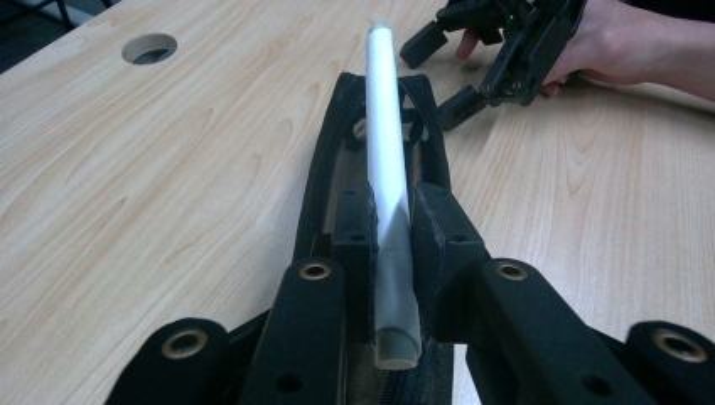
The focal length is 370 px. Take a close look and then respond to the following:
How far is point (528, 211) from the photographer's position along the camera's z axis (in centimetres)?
25.6

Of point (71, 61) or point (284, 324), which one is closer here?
point (284, 324)

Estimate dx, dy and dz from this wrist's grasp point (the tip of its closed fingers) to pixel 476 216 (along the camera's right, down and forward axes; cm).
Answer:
(7.2, 0.2, 13.9)

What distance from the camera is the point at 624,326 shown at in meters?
0.21

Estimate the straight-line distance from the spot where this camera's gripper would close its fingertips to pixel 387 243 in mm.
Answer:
13

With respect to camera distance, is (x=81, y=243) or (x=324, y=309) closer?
(x=324, y=309)

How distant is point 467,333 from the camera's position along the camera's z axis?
8.0cm

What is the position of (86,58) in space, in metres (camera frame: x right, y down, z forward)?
(-0.248, -0.133, 0.332)

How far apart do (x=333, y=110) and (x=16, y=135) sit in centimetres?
25.4

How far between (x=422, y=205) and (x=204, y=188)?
20.5 cm

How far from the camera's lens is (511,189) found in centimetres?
26.6

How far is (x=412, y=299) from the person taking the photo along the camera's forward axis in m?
0.09

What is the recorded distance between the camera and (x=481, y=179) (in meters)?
0.27

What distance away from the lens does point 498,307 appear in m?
0.07

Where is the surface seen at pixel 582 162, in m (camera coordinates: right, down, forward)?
(0.175, -0.031, 0.283)

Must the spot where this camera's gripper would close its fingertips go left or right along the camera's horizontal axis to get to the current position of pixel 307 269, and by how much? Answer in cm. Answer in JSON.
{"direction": "left", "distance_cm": 2.0}

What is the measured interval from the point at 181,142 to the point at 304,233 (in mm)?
169

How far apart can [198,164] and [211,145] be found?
0.02 meters

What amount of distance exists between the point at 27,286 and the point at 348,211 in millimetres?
234

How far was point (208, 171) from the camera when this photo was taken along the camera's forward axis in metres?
0.27

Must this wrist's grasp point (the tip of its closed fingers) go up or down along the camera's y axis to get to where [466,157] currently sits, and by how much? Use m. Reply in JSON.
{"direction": "up", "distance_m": 0.042}

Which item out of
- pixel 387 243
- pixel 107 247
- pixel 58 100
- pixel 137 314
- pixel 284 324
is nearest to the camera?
pixel 284 324

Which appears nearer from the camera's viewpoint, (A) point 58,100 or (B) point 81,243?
(B) point 81,243

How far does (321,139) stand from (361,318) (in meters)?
0.14

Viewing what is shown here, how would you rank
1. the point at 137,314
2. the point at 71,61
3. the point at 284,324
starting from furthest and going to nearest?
the point at 71,61 → the point at 137,314 → the point at 284,324

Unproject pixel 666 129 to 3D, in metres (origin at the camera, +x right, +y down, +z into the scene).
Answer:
(0.263, -0.063, 0.308)

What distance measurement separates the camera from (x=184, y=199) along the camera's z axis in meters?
0.25
